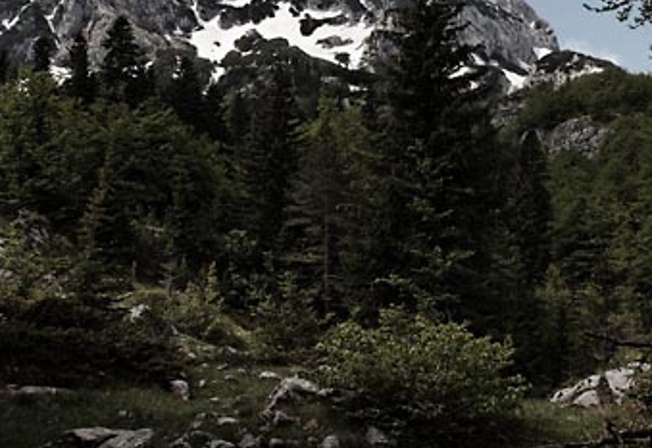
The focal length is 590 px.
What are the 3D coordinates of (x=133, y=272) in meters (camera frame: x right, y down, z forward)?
(-9.38, 2.23, 29.34)

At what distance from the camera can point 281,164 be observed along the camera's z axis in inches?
1446

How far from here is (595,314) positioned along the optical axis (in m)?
41.2

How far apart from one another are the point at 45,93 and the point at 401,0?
88.7 ft

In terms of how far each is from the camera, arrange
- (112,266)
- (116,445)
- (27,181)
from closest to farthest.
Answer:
(116,445) → (112,266) → (27,181)

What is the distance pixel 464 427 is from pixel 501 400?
743 mm

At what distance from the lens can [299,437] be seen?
9.90 m

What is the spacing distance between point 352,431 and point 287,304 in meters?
12.6

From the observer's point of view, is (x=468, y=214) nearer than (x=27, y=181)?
Yes

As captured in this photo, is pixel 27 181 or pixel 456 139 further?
pixel 27 181

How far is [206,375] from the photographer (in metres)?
16.5

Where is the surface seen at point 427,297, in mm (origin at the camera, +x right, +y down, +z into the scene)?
(2350, 1629, 14028)

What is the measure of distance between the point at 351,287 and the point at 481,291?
3504 millimetres

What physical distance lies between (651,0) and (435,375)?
5.99 metres

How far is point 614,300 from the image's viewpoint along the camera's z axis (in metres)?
44.6

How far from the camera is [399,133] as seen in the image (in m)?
16.2

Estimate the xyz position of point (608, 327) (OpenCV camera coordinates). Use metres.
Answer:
(17.73, 6.34, 38.44)

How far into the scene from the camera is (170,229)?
32.2 metres

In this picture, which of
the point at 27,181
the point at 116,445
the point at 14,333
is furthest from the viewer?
the point at 27,181

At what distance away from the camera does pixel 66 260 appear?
1578 centimetres

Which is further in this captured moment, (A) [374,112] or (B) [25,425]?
(A) [374,112]

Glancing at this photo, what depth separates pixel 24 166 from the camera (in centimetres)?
3301

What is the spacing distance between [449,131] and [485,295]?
438 cm
